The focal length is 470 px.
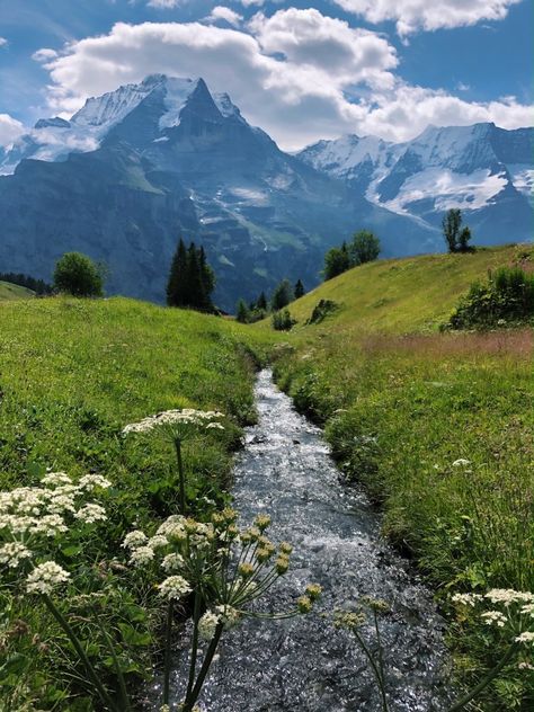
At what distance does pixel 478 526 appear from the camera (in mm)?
7988

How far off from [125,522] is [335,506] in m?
5.35

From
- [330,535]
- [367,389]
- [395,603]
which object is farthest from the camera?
[367,389]

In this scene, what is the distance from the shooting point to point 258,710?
5879mm

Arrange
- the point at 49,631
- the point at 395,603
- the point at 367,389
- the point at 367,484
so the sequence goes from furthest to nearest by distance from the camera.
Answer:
the point at 367,389 > the point at 367,484 > the point at 395,603 > the point at 49,631

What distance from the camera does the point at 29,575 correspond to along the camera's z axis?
3.10 metres

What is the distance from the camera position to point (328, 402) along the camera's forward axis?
19203mm

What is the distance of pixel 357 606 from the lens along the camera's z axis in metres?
7.82

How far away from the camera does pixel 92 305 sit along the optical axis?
27969mm

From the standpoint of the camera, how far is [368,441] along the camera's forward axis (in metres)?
13.7

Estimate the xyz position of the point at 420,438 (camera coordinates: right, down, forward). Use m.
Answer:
(4.14, 2.23, 12.52)

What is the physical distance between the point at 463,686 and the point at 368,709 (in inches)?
53.5

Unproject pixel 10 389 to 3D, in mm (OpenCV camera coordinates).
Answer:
(-6643, 861, 12062)

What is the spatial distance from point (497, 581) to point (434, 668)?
60.5 inches

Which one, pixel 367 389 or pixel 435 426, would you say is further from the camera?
pixel 367 389

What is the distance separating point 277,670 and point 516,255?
35.9 meters

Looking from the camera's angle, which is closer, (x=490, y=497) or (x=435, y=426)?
(x=490, y=497)

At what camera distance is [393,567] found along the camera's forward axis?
29.5 feet

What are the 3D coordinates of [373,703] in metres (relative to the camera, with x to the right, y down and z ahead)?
(1.39, 4.52, 6.06)

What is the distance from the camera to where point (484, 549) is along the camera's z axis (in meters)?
7.51

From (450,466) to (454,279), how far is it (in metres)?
41.8

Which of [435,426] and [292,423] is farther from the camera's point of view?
[292,423]

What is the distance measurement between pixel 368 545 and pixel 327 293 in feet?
212
